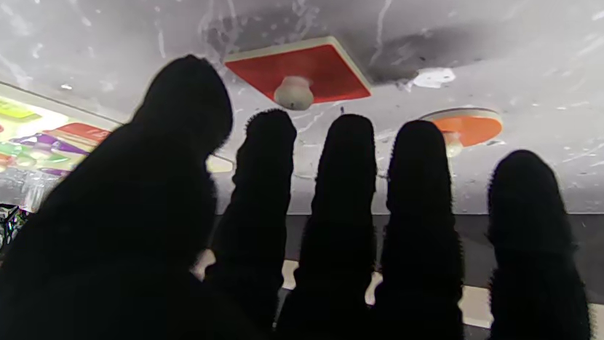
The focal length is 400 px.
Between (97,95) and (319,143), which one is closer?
(97,95)

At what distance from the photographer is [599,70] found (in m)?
0.130

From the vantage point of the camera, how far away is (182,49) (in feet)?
0.434

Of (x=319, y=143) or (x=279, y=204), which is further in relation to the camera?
(x=319, y=143)

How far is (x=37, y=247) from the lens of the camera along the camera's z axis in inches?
2.18

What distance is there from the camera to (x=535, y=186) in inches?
4.41

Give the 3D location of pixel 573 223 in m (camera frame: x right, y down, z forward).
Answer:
(0.256, 0.050, 0.392)

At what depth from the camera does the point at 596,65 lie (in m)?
0.127

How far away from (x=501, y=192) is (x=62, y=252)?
10.9 cm

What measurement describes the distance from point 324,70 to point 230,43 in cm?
3.4

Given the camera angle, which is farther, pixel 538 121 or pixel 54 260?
pixel 538 121

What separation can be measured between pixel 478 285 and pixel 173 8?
1.425ft

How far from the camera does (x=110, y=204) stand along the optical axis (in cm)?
6.0

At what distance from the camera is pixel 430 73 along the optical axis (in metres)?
0.138

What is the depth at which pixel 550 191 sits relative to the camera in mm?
112

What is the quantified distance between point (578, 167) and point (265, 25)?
0.223 m

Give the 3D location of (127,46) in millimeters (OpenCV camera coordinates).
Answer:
(-61, -43, 133)

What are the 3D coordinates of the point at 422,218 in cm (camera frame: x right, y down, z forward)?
(3.4, 1.4, 11.8)

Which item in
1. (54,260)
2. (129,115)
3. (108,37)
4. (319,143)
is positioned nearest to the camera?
(54,260)

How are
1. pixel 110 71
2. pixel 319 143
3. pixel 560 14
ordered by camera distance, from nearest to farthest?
pixel 560 14 → pixel 110 71 → pixel 319 143

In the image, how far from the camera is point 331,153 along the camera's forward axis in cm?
12.6

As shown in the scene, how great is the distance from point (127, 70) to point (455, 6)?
121mm

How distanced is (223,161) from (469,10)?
21.7 cm
